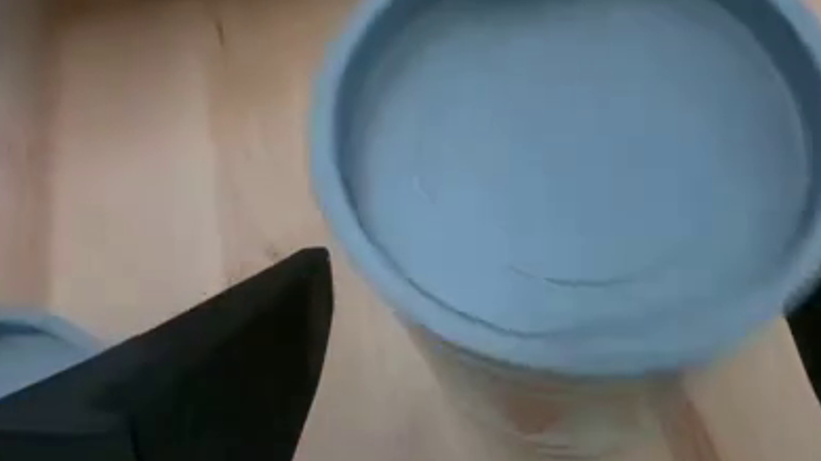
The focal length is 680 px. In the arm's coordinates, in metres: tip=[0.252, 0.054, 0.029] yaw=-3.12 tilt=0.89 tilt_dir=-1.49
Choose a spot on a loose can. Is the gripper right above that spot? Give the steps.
Loose can: at (584, 173)
Spot straight below the gripper: (573, 271)
Gap right in the image ≈ 0.001 m
Gap up in the image ≈ 0.002 m
Image right, in the arm's axes = (cos(yaw), sin(yaw)) = (cos(-3.12), sin(-3.12)) = (-1.000, -0.022)
Image up, in the arm's axes = (-sin(yaw), cos(yaw)) = (0.022, -1.000)
Move = gap right · image right + gap up · image up = 0.001 · (-1.000, -0.022) + 0.002 · (0.022, -1.000) = (-0.001, -0.002) m
Goal = tip + move = (0.252, 0.054) + (-0.001, -0.002) = (0.251, 0.052) m
Length of the move = √((-0.001)² + (-0.002)²) = 0.002 m
Lined up (within 0.02 m)? 0.002 < 0.02, so yes
